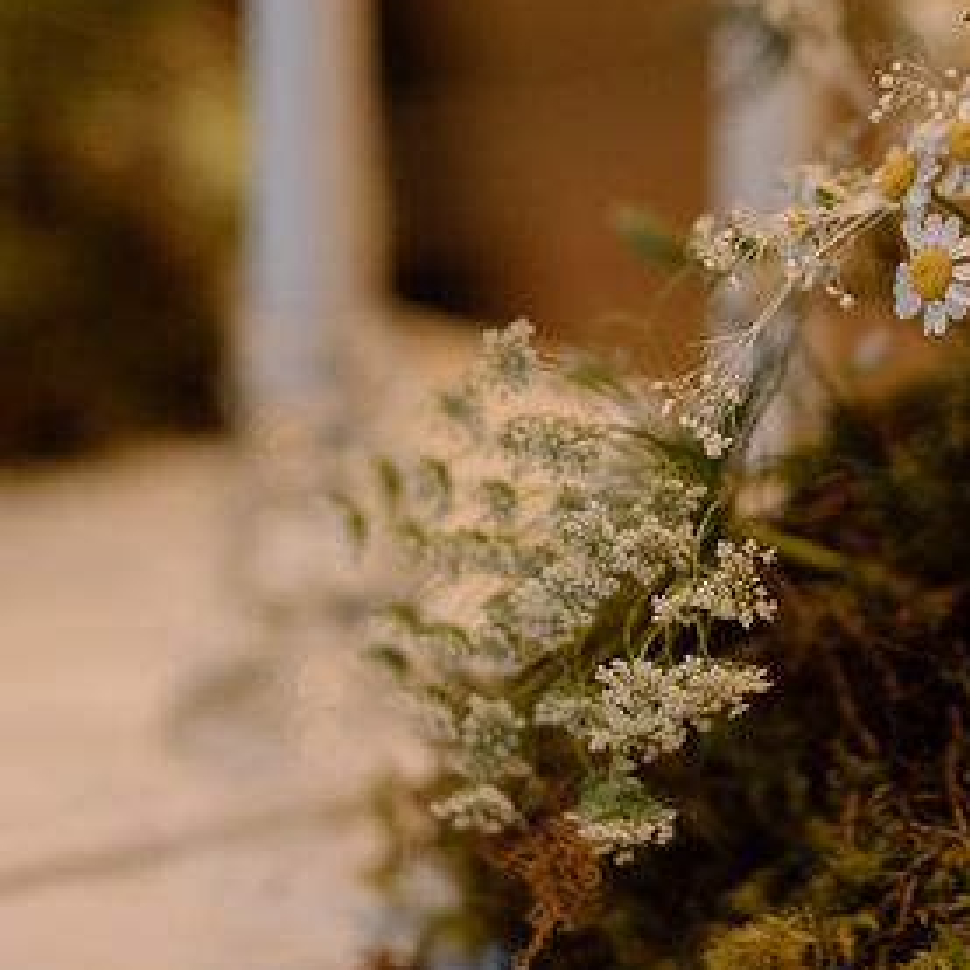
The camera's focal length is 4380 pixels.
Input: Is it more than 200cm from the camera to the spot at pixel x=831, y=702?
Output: No.
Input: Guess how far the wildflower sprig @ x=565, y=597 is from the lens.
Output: 71.1cm.
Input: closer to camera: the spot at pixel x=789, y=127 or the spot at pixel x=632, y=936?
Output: The spot at pixel x=632, y=936.
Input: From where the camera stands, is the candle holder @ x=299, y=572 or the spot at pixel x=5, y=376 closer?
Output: The candle holder @ x=299, y=572.
